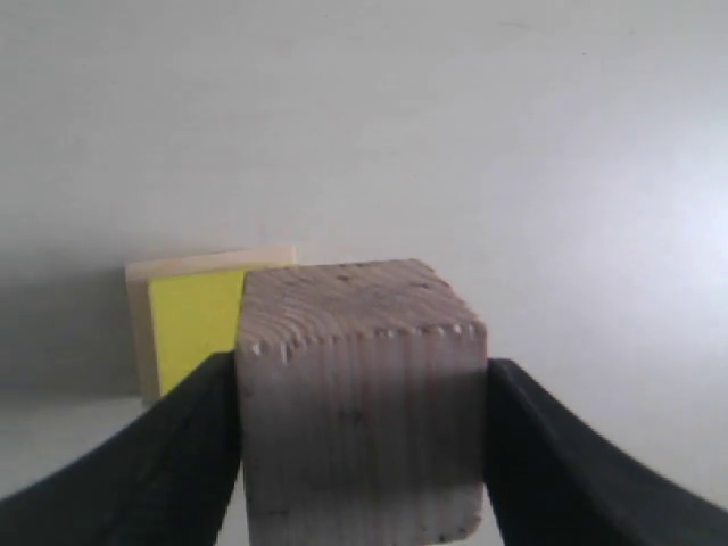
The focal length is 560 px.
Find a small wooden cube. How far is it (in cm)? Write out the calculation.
Position in the image: (360, 357)
Endpoints: (240, 403), (484, 403)
Apparent span = 484 - 240 = 244 px
Actual span ≈ 4.6 cm
Depth = focal length × actual span / apparent span = 560 × 4.6 / 244 = 10.6 cm
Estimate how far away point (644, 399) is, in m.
0.463
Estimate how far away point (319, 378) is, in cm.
10.0
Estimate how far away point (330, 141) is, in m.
0.376
